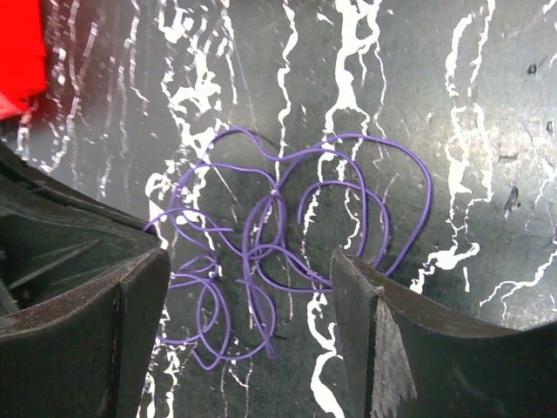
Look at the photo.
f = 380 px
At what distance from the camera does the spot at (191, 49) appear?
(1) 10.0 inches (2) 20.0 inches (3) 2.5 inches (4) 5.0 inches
(1) 10.0 inches
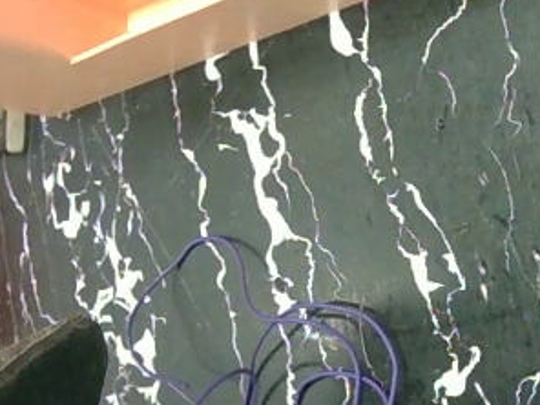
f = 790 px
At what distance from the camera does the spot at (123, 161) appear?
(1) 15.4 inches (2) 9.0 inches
(1) 15.4 inches
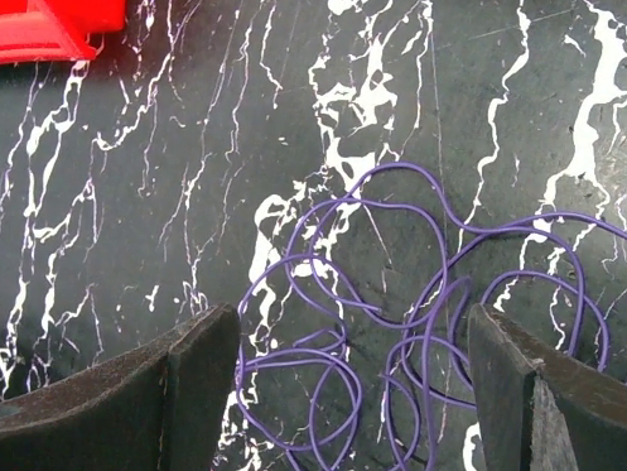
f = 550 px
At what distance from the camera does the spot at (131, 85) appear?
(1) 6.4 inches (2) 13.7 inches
(2) 13.7 inches
